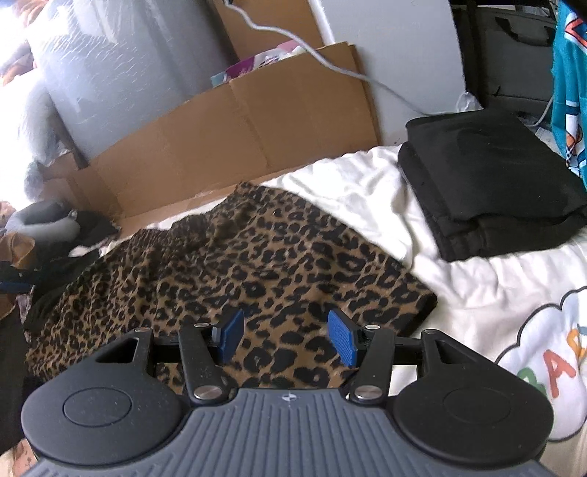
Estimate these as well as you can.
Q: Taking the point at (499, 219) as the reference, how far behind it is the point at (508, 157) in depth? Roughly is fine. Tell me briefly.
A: Estimated 41 mm.
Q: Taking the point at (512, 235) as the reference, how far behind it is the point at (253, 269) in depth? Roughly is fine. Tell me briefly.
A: Estimated 122 mm.
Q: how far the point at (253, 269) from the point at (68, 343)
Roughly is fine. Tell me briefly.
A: 357 mm or so.
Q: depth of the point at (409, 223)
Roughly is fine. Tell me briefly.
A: About 312 mm from the camera.
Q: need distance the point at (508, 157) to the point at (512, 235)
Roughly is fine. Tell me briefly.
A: Roughly 134 mm in a straight line.
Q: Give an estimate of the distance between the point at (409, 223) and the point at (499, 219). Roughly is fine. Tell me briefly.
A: Approximately 114 mm.
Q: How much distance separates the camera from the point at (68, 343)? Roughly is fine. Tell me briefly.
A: Roughly 326 mm from the viewpoint.
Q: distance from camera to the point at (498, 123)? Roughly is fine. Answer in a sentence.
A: The point at (498, 123) sits about 319 mm away.
